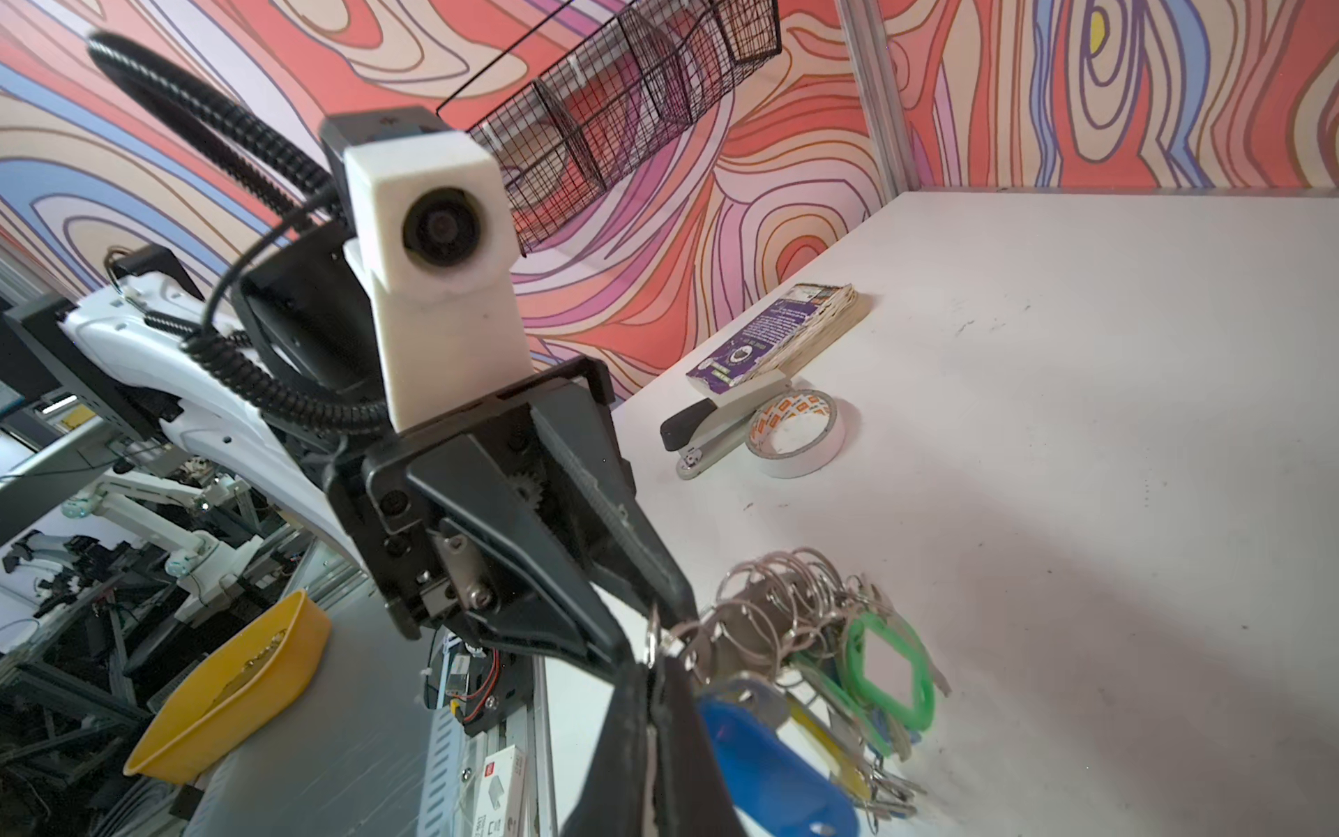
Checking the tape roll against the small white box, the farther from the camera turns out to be the tape roll.
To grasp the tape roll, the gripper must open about 83 millimetres.
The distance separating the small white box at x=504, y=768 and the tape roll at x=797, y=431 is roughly 359 millimetres.
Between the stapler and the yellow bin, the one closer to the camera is the stapler.
